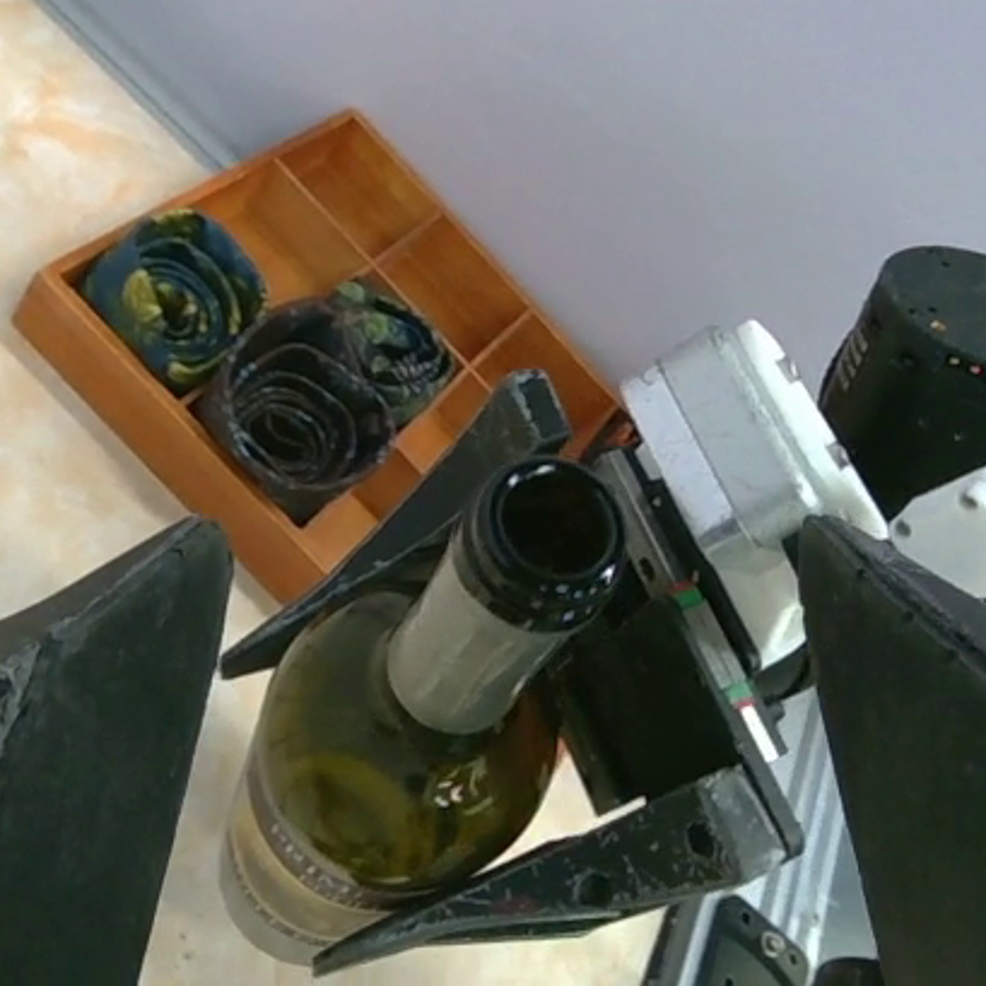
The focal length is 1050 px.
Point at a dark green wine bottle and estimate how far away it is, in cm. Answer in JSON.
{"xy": [403, 743], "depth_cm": 22.6}
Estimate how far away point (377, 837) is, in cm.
23.2
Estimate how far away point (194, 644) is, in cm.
13.4
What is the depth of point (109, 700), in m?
0.107
